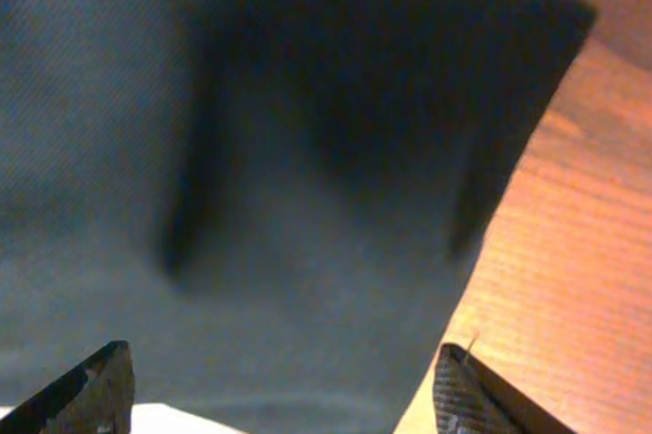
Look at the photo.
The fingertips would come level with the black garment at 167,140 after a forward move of 6.1 centimeters.
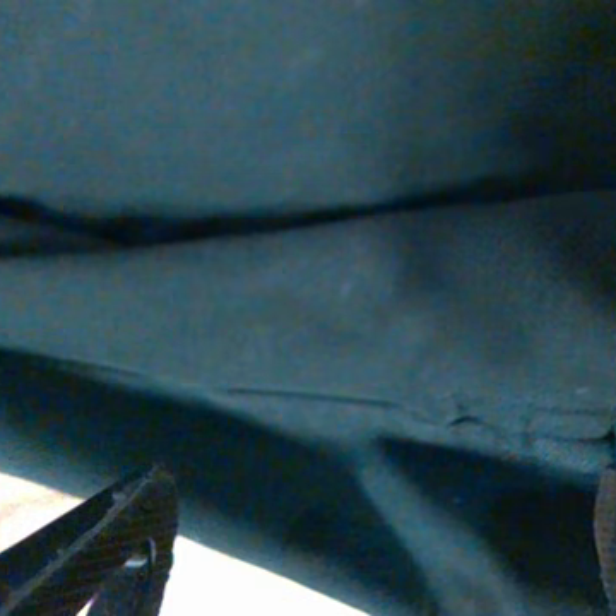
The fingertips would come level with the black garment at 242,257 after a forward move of 9.4 centimeters.
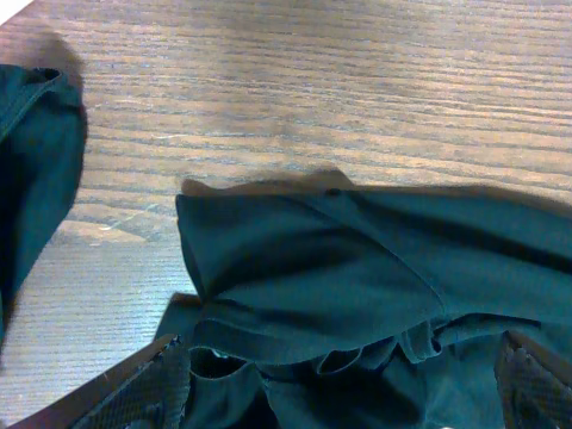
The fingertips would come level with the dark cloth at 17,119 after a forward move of 12.8 centimeters.
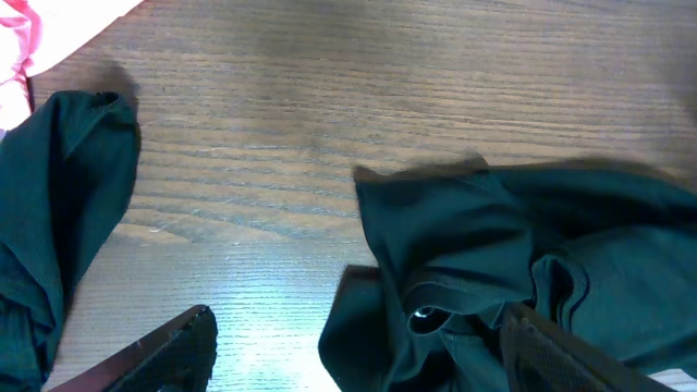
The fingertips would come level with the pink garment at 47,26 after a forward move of 19.3 centimeters.
